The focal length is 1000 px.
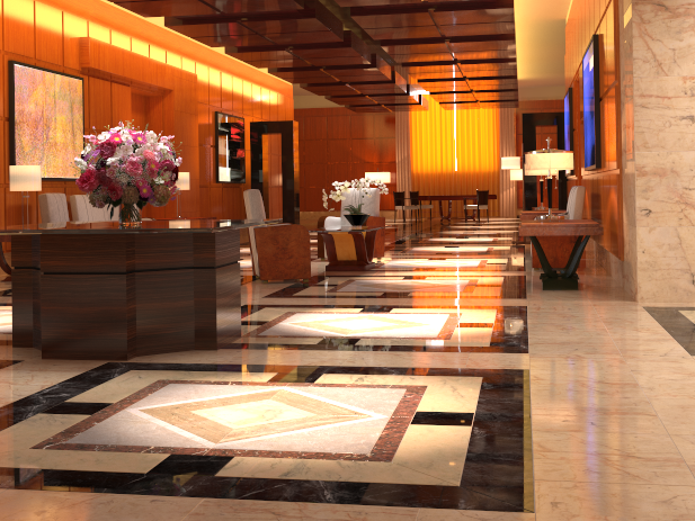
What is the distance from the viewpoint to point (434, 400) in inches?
177

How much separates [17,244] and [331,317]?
7.73 ft

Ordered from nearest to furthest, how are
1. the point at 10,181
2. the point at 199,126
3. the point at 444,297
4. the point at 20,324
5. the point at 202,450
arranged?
the point at 202,450
the point at 20,324
the point at 444,297
the point at 10,181
the point at 199,126

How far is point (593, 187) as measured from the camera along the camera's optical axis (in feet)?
39.9

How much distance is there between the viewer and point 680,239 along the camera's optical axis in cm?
798

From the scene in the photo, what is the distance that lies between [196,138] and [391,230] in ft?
20.8

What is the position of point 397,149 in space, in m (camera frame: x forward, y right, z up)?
(32.78, 1.63, 3.68)

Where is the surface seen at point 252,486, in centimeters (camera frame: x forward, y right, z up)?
(322, -30, -71)

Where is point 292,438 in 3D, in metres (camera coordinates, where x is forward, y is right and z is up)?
(3.83, -0.21, -0.67)

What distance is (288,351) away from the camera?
587 cm

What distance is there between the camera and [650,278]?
8044mm

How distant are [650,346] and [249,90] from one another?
57.8 feet

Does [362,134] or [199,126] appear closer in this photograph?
[199,126]

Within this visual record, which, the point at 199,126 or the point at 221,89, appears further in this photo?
the point at 221,89

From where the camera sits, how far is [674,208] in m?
7.97

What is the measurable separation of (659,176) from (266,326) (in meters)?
3.40

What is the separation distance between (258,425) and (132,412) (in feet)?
2.06

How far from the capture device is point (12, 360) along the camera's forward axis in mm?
5680

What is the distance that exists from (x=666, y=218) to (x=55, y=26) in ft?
28.3

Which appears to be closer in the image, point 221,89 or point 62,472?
point 62,472

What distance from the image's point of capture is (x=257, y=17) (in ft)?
44.2

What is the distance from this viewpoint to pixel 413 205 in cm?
2927

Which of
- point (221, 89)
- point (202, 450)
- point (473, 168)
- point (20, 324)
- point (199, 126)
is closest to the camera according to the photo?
point (202, 450)
